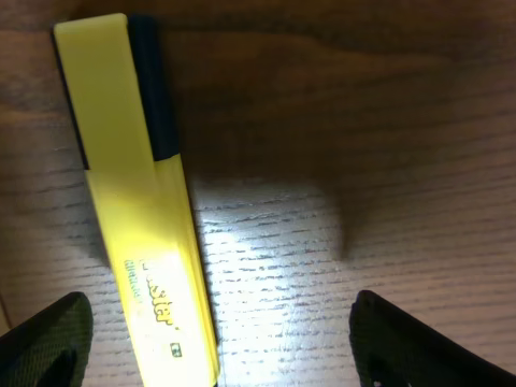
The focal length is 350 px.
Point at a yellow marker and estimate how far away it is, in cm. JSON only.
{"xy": [133, 173], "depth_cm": 8.5}
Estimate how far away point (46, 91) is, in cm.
9.1
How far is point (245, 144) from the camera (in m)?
0.09
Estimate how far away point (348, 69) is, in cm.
8.7
